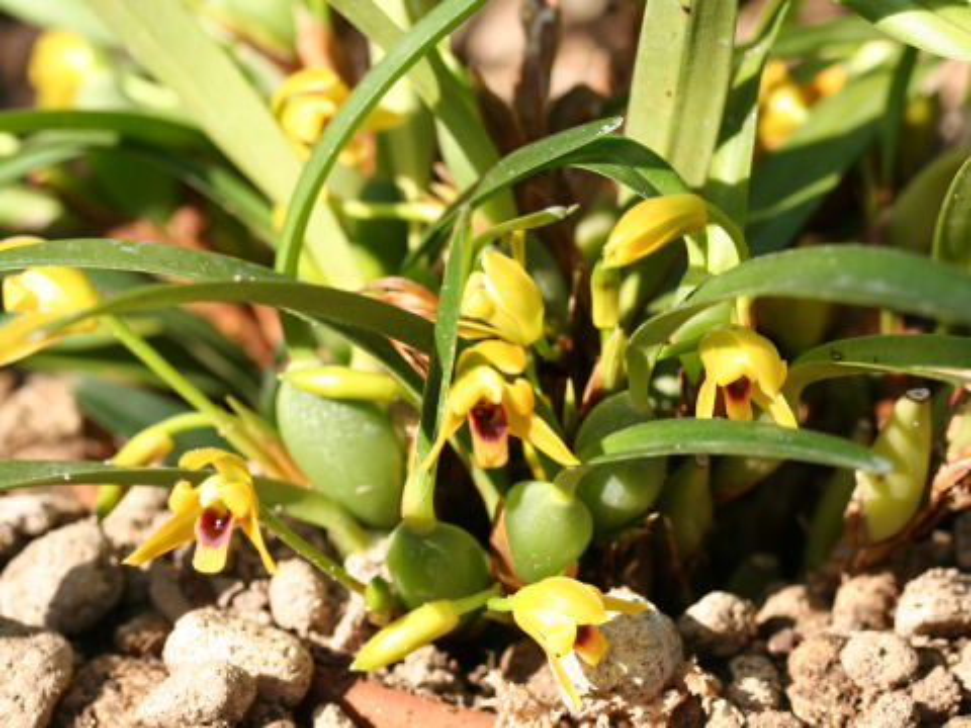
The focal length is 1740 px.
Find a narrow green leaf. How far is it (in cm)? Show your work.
Location: (282, 300)
Edges: (63, 320), (431, 328)
Apparent size = sqrt((431 - 63)^2 + (328 - 320)^2) = 368 px
True size: about 4.8 cm
Distance from the camera = focal length * true size / apparent size = 1740 * 4.8 / 368 = 22.7 cm
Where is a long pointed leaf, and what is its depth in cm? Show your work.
Location: (735, 443)
Edges: (605, 437), (889, 464)
Apparent size = sqrt((889 - 605)^2 + (464 - 437)^2) = 285 px
True size: about 3.4 cm
Distance from the camera = focal length * true size / apparent size = 1740 * 3.4 / 285 = 20.8 cm
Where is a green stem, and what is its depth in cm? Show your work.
Location: (181, 385)
Edges: (102, 316), (255, 451)
Apparent size = sqrt((255 - 102)^2 + (451 - 316)^2) = 204 px
True size: about 3.1 cm
Distance from the camera = focal length * true size / apparent size = 1740 * 3.1 / 204 = 26.4 cm
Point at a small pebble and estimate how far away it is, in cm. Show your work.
Location: (241, 652)
Edges: (172, 629), (310, 676)
Apparent size = sqrt((310 - 172)^2 + (676 - 629)^2) = 146 px
True size: about 2.1 cm
Distance from the camera = focal length * true size / apparent size = 1740 * 2.1 / 146 = 25.0 cm
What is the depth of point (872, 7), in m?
0.25
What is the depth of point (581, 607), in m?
0.22
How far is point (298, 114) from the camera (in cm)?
27.0
